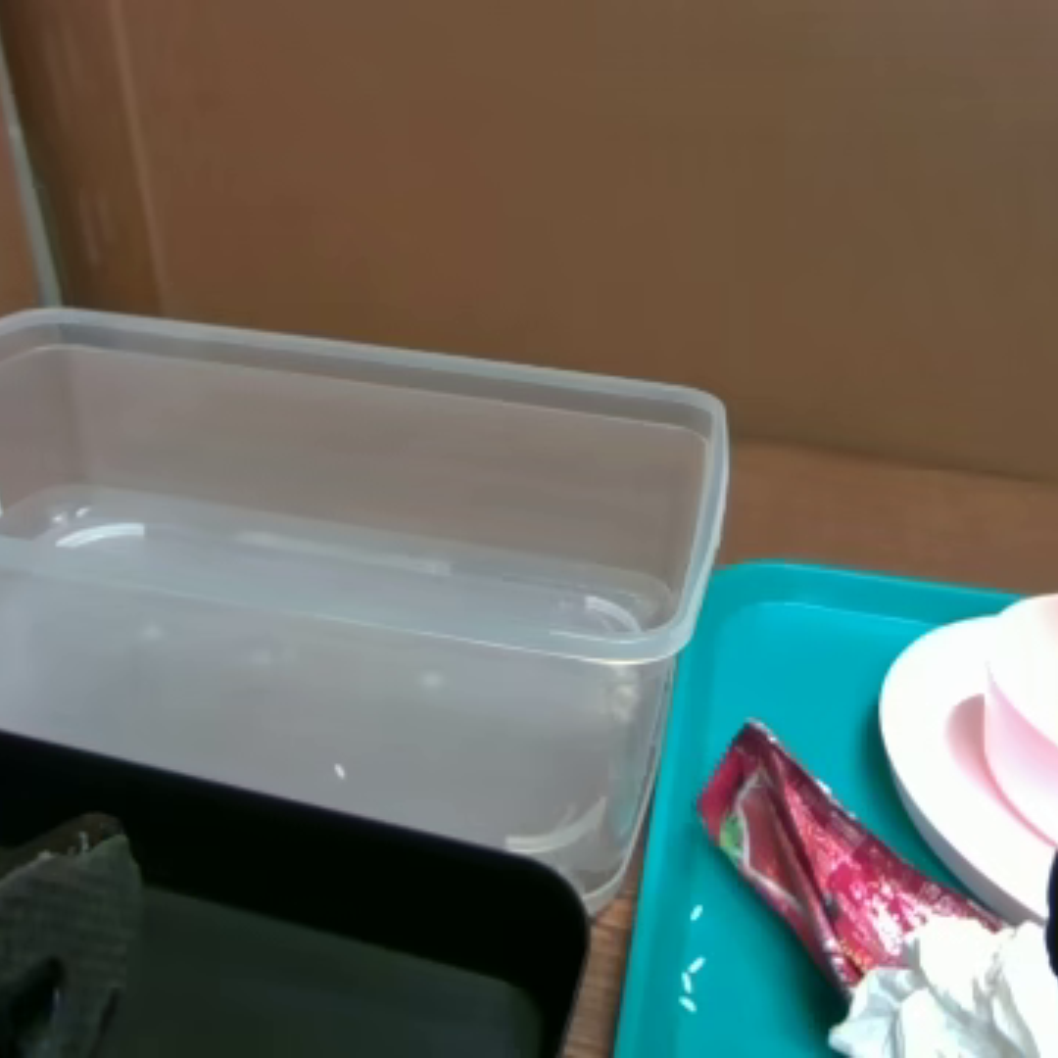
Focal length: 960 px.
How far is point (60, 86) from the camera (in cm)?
62.7
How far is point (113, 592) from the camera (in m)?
0.270
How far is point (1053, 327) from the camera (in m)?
0.549
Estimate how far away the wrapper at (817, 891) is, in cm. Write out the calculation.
Real span ≈ 3.6 cm
Edges: (789, 925), (868, 830)
Span in pixels = √((868 − 789)² + (925 − 830)²) = 124 px
Distance = focal length × real span / span in pixels = 960 × 3.6 / 124 = 27.9 cm
